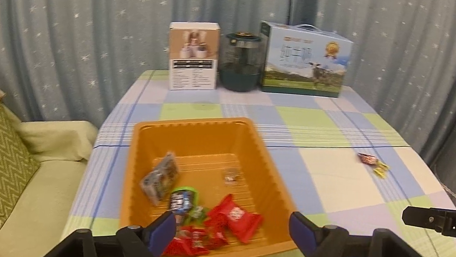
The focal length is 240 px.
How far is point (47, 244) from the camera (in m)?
0.549
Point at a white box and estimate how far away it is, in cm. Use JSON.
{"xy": [193, 55], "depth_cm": 60.0}
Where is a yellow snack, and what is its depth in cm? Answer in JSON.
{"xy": [379, 170], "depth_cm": 45.6}
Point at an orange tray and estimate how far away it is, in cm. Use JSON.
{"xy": [272, 176], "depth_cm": 33.3}
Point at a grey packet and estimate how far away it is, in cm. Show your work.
Pixel: (160, 178)
Edge pixels: (152, 168), (172, 187)
Size in the image = √((172 − 152)² + (187 − 168)²) = 28 px
Physical size ≈ 4.2 cm
Distance = focal length × physical size ÷ size in the image = 240 × 4.2 ÷ 28 = 36.0 cm
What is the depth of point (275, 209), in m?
0.312
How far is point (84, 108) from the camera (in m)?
0.905
